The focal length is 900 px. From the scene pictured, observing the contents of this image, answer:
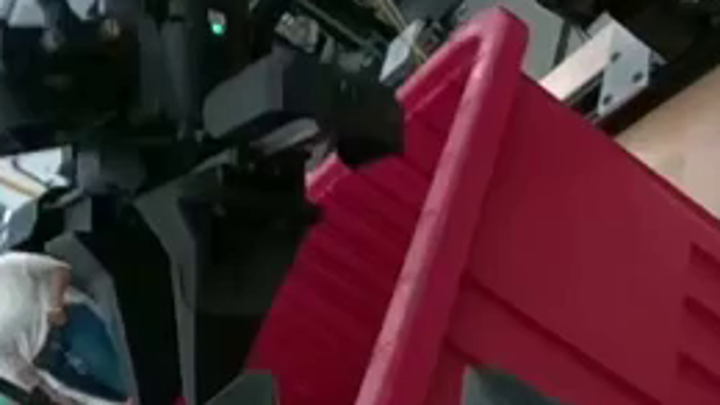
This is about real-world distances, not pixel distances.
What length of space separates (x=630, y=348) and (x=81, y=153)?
9.41 inches

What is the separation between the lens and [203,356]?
0.971ft

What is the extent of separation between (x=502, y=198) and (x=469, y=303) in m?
0.05

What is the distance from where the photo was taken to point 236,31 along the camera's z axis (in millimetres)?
338

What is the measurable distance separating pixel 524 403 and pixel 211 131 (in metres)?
0.19

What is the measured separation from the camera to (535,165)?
0.40 metres

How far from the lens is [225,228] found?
0.977ft

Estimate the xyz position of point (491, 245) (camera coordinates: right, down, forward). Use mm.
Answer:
(52, 18, 367)

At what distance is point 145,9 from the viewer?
317 millimetres

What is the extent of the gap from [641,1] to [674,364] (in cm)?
33.6

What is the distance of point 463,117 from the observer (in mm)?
391

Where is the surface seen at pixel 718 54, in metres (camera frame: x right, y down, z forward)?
(0.243, -0.101, 0.643)

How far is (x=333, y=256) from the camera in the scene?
1.885ft

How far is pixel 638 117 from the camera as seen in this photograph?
69.4 cm

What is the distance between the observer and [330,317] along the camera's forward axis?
23.89 inches

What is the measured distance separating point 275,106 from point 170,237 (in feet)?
0.21

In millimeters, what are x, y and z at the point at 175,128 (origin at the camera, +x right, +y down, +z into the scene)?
(-64, -25, 305)
